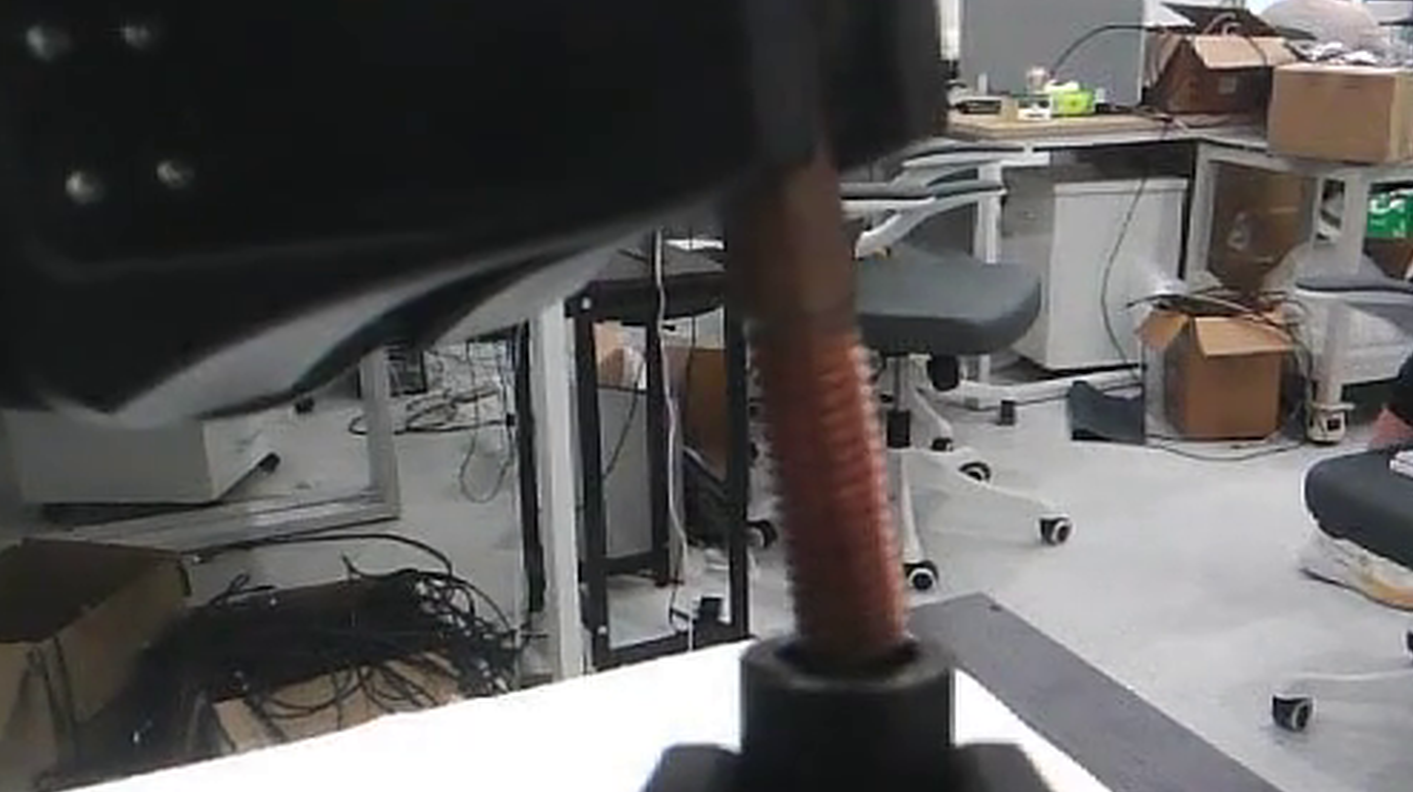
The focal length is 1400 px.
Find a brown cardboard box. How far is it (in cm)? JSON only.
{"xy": [1334, 110], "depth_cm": 318.4}
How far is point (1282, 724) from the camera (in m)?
2.12
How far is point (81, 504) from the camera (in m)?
2.89
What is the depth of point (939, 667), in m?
0.11
